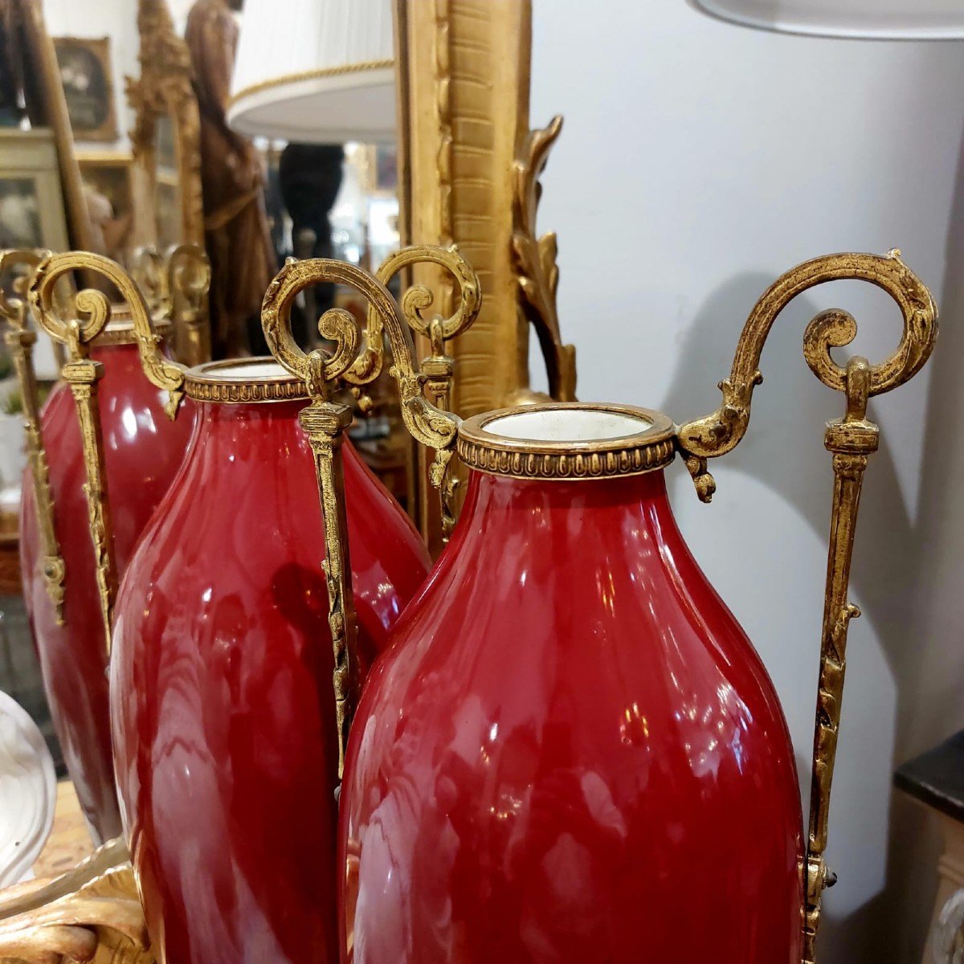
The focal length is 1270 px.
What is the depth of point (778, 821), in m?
0.515
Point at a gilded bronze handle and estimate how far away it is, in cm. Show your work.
Location: (334, 424)
Edges: (338, 262), (342, 771)
Size in the image = sqrt((342 - 338)^2 + (771 - 262)^2) = 509 px
Real size ≈ 21.7 cm
Distance = focal length * real size / size in the image = 1270 * 21.7 / 509 = 54.1 cm
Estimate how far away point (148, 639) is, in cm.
61.7
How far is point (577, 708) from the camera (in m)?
0.488
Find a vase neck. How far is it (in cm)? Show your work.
Location: (565, 507)
Edges: (462, 511), (668, 507)
Size in the image = sqrt((668 - 462)^2 + (511 - 507)^2) = 206 px
Real size ≈ 8.3 cm
Distance = focal length * real size / size in the image = 1270 * 8.3 / 206 = 51.2 cm
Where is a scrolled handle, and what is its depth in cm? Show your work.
Location: (814, 345)
Edges: (679, 443), (916, 275)
Size in the image = sqrt((916 - 679)^2 + (443 - 275)^2) = 291 px
Real size ≈ 11.3 cm
Distance = focal length * real size / size in the image = 1270 * 11.3 / 291 = 49.3 cm
